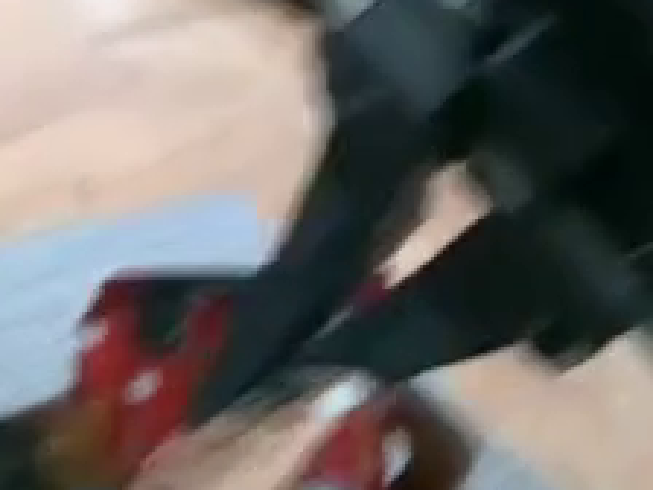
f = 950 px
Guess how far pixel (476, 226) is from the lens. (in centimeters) 15.8cm
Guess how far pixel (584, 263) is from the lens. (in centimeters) 15.7cm
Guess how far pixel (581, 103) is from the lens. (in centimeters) 15.3cm
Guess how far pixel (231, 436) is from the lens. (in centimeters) 16.7cm
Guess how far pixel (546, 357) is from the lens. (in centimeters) 17.4cm
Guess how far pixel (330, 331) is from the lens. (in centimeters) 16.7cm
